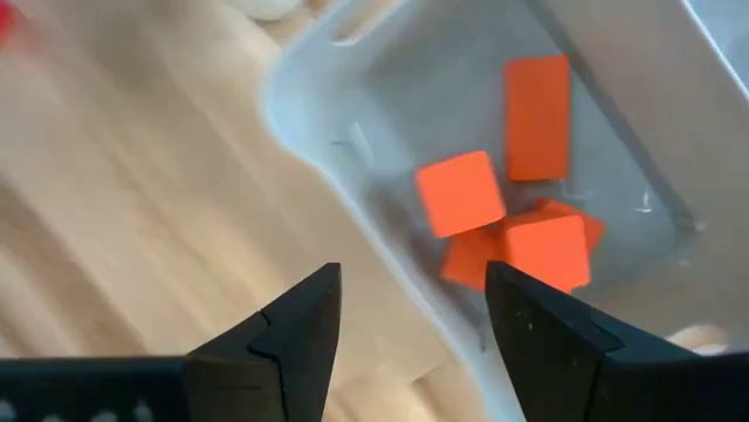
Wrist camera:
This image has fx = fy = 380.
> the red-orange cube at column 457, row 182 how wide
about 3.1 cm
